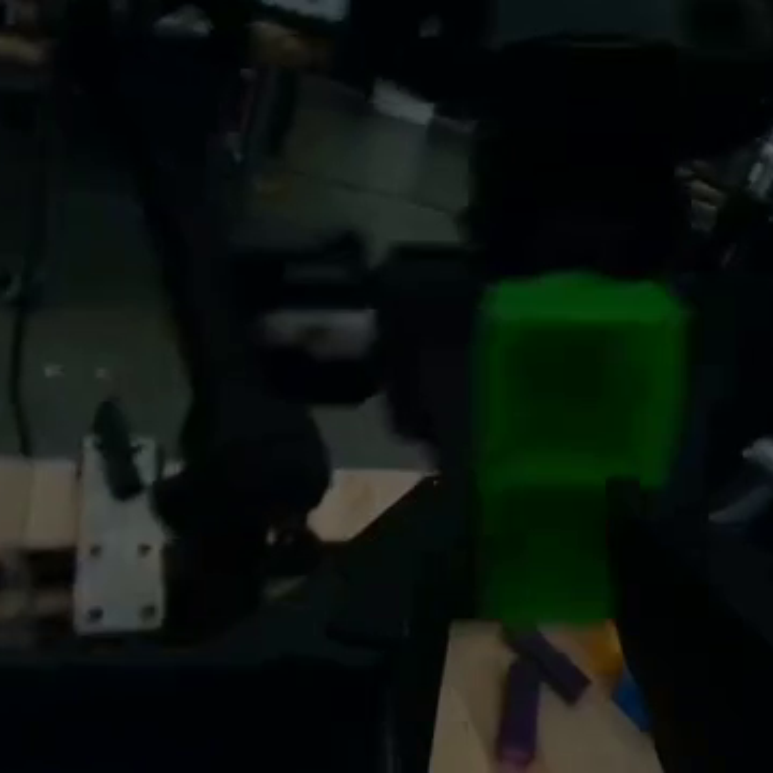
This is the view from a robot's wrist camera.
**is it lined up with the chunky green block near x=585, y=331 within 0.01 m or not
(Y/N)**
N

